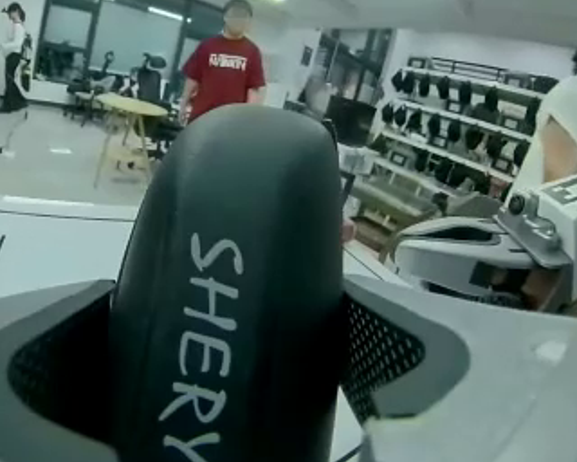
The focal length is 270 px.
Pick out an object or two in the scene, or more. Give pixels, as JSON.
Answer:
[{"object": "glasses case", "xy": [229, 345]}]

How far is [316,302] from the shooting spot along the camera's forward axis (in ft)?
0.315

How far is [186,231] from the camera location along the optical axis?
78mm

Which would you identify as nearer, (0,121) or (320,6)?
(0,121)

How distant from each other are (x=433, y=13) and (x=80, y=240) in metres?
4.577

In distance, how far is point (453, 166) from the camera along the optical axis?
9.077 ft

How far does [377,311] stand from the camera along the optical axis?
101 mm

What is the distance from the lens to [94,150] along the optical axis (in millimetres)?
2349

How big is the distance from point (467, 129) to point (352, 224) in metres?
2.731

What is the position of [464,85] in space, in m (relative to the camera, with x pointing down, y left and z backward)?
(-1.336, -1.916, -2.441)

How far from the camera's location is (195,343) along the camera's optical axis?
87 millimetres

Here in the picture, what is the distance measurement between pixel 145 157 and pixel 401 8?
13.430ft

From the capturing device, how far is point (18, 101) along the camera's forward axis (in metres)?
2.270

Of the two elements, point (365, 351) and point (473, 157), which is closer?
point (365, 351)

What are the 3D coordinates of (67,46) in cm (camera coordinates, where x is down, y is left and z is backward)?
(-282.7, 355.8, -274.7)

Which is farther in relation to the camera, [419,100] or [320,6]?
[320,6]

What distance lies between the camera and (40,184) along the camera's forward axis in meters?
1.514

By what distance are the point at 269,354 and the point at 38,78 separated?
17.398ft
